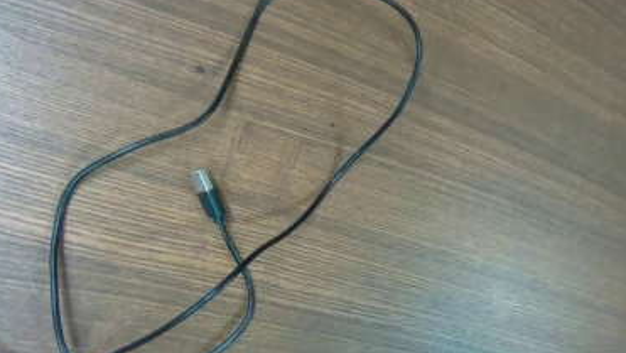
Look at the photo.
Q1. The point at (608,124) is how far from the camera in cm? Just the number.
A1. 43.7

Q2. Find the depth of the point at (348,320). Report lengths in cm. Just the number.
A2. 36.6

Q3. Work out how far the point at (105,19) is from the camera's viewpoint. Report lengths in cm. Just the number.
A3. 32.3

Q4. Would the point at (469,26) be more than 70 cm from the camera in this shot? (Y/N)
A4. N.

